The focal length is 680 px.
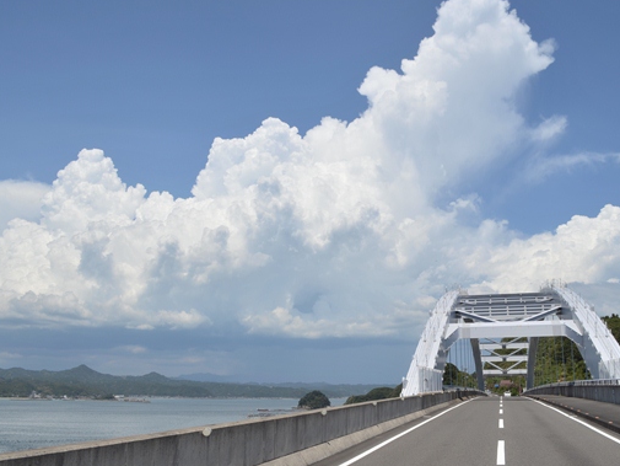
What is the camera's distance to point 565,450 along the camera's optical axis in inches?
540

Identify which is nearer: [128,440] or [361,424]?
[128,440]

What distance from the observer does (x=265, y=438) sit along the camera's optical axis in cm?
1038

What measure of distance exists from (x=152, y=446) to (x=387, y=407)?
14842mm

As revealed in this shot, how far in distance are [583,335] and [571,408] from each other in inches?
1742

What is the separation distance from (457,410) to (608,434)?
16555 millimetres

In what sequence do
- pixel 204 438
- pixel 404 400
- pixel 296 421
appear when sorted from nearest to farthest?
pixel 204 438 < pixel 296 421 < pixel 404 400

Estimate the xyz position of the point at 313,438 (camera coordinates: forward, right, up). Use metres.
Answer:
(12.95, 0.07, -3.88)

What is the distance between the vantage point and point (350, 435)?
51.5 feet

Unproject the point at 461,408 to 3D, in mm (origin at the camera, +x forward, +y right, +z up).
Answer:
(35108, 7803, -9072)

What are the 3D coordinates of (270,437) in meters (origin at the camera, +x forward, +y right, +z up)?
(10.60, -0.60, -3.15)

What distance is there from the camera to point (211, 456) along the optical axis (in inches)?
335

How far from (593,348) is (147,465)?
218ft

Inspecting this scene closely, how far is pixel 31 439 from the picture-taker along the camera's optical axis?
67.5 metres

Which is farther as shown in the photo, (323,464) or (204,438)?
(323,464)

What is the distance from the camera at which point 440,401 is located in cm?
3993

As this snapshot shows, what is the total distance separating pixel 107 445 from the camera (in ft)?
21.0

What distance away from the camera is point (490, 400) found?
52.8 metres

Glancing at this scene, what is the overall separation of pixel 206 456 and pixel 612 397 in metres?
30.2

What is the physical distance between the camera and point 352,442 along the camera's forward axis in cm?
1560

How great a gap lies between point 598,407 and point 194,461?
88.5ft

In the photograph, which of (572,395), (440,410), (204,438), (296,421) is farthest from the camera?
(572,395)

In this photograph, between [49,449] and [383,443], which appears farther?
[383,443]
